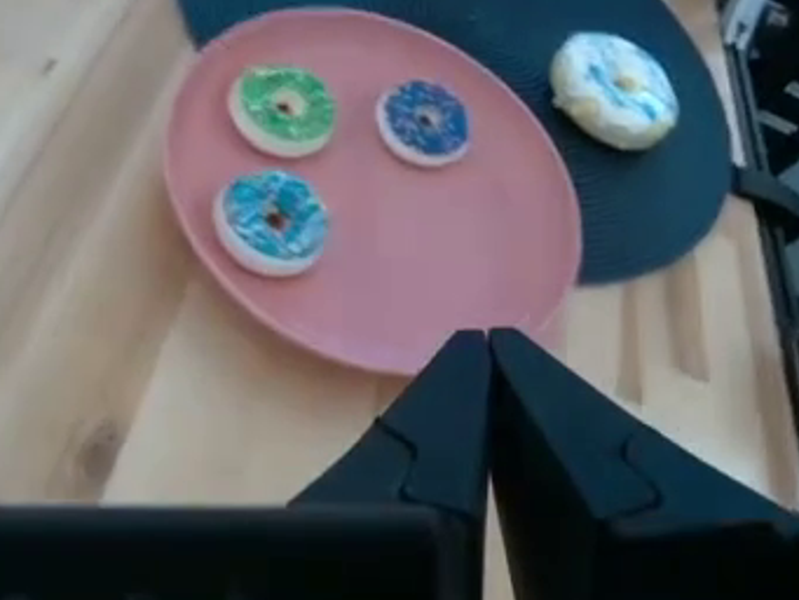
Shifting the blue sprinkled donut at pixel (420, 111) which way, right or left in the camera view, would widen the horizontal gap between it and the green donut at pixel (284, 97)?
right
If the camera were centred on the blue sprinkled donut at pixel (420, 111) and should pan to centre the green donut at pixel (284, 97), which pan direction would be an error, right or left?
right
